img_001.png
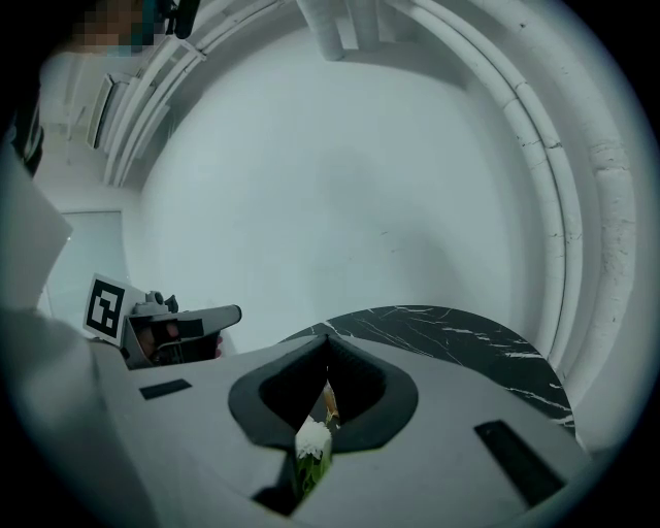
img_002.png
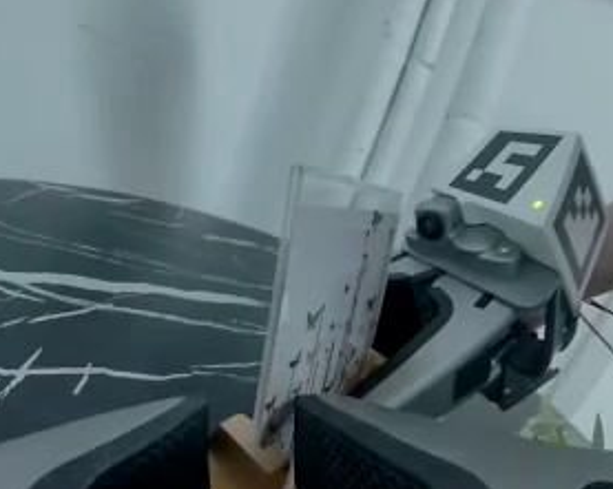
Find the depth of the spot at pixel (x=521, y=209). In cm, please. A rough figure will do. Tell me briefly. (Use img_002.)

15 cm or so.

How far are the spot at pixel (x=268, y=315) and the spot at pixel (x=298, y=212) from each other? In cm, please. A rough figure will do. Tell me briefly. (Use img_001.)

~55 cm

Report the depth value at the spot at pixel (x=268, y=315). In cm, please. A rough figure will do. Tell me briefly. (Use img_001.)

Close to 79 cm.

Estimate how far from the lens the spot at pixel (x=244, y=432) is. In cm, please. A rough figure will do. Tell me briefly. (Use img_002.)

10 cm from the camera.

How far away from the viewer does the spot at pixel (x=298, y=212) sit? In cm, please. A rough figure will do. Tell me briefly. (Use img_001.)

It's 66 cm away.

